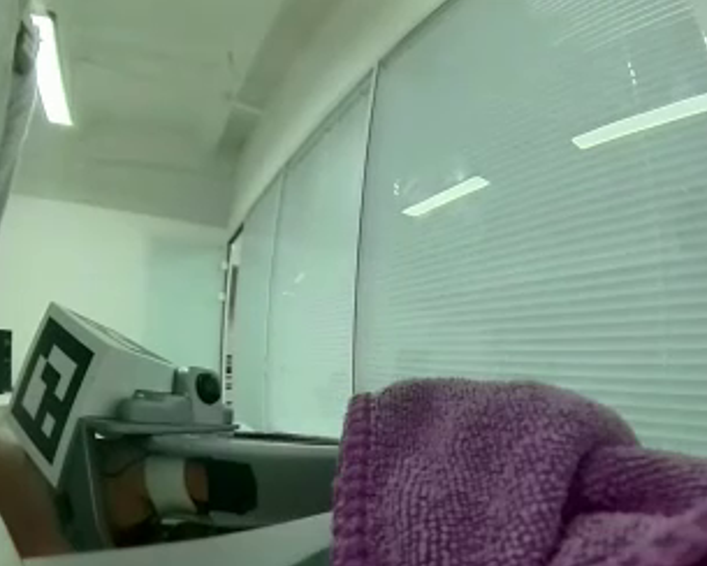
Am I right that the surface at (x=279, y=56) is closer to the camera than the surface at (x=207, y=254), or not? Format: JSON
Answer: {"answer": true}
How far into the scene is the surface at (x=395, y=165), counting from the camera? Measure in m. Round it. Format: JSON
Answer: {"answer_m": 1.1}
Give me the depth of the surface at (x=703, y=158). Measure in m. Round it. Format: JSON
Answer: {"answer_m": 0.3}
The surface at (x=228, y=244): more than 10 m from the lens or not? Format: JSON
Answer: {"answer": false}
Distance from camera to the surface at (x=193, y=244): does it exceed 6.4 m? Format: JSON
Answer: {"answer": false}
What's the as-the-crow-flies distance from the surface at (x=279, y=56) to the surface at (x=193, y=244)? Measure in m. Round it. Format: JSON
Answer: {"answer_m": 2.2}
